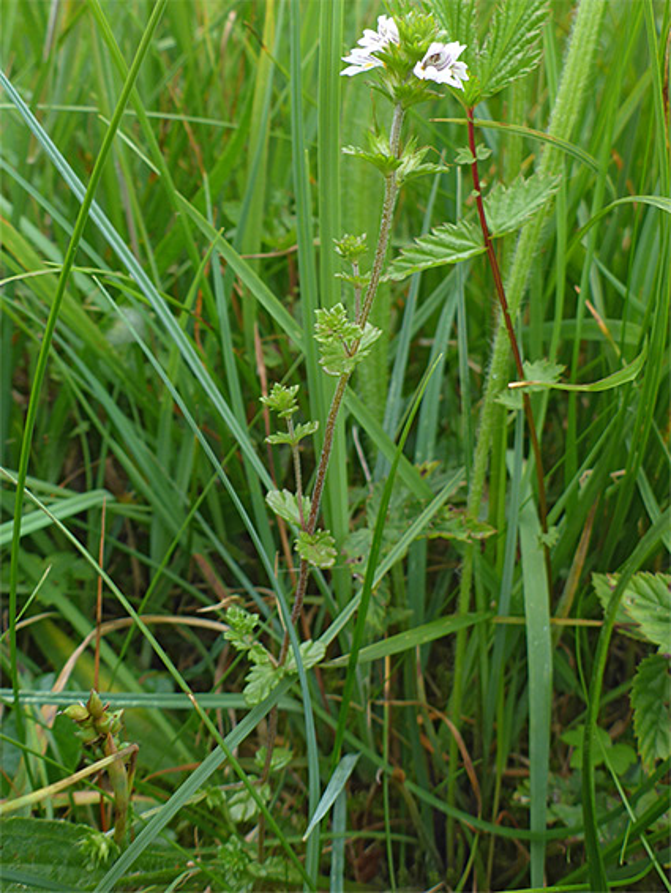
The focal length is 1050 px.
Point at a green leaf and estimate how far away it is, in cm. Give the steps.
Location: (567, 387)
Endpoints: (498, 395), (641, 368)
Span in pixels = √((641 - 498)² + (395 - 368)²) = 146 px
True span ≈ 3.2 cm
Depth = focal length · true span / span in pixels = 1050 · 3.2 / 146 = 23.0 cm
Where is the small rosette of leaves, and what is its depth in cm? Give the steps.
Location: (341, 340)
Endpoints: (330, 308), (352, 369)
Span in pixels = √((352 - 330)² + (369 - 308)²) = 65 px
True span ≈ 1.3 cm
Depth = focal length · true span / span in pixels = 1050 · 1.3 / 65 = 21.0 cm
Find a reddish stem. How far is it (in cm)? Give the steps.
Location: (509, 330)
Endpoints: (466, 112), (551, 581)
Span in pixels = √((551 - 466)² + (581 - 112)²) = 477 px
True span ≈ 10.7 cm
Depth = focal length · true span / span in pixels = 1050 · 10.7 / 477 = 23.6 cm
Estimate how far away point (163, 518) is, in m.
0.295
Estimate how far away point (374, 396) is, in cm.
29.0
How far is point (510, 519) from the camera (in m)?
0.262
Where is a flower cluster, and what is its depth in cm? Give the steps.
Location: (422, 70)
Endpoints: (356, 46), (466, 68)
Span in pixels = √((466 - 356)² + (68 - 46)²) = 112 px
True span ≈ 2.1 cm
Depth = focal length · true span / span in pixels = 1050 · 2.1 / 112 = 19.7 cm
